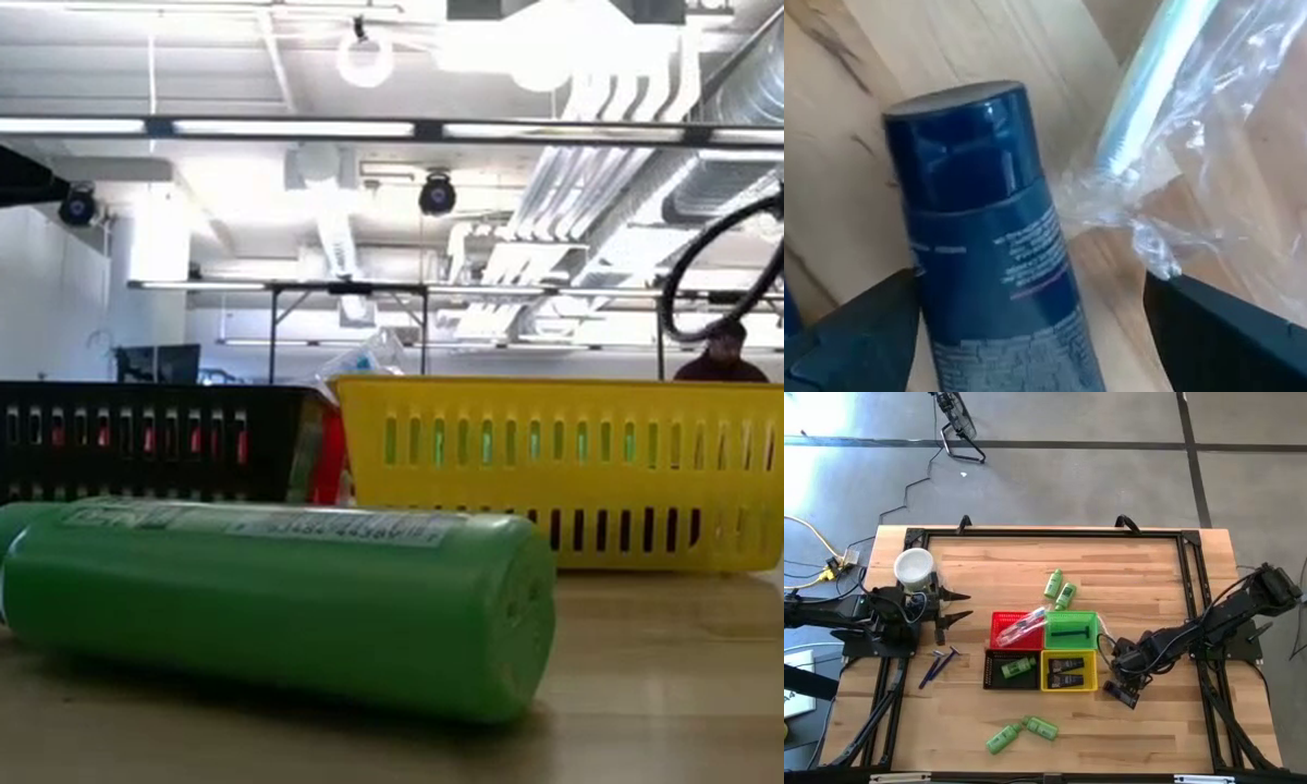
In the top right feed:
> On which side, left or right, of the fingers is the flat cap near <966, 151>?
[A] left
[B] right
A
